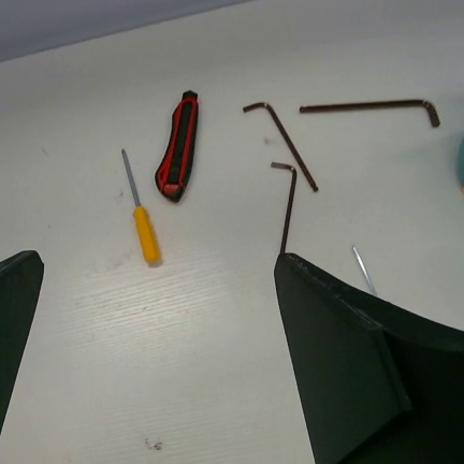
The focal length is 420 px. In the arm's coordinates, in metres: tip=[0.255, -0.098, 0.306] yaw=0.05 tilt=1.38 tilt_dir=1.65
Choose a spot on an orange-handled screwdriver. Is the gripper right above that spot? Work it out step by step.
Orange-handled screwdriver: pixel (140, 209)
Where the gripper would land: (205, 374)
Error right in the image ≈ -0.069 m
Error up in the image ≈ 0.178 m
Image right, in the arm's axes = (cos(yaw), sin(yaw)) = (cos(0.05), sin(0.05)) = (0.999, 0.050)
Image up, in the arm's axes = (-sin(yaw), cos(yaw)) = (-0.050, 0.999)
Move = error right * image right + error up * image up = -0.069 * (0.999, 0.050) + 0.178 * (-0.050, 0.999) = (-0.078, 0.174) m
New position = tip + move = (0.255, -0.098) + (-0.078, 0.174) = (0.177, 0.076) m
Length of the move = sqrt((-0.078)^2 + 0.174^2) = 0.191 m
Lined up (within 0.02 m)? 0.191 >= 0.02, so no
